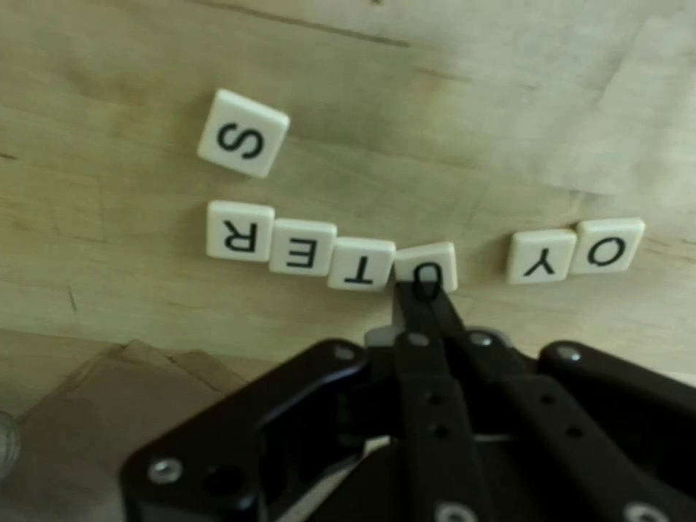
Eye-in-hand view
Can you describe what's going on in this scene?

A black gripper reaches over a light wooden surface where several white letter tiles are laid out. Most of the tiles form a rough row, with one sitting apart from it, and the gripper's tip is at one of the tiles in the row. A brown, papery-looking item lies near the lower left.

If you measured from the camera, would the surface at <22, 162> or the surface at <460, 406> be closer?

surface at <460, 406>

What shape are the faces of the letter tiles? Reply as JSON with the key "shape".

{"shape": "square"}

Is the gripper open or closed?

It looks closed.

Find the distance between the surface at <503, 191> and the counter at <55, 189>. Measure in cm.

12.5

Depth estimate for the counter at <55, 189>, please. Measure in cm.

14.3

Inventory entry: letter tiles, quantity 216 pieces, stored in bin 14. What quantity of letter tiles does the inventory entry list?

The entry lists 216 pieces.

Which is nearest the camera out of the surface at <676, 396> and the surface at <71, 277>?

surface at <676, 396>

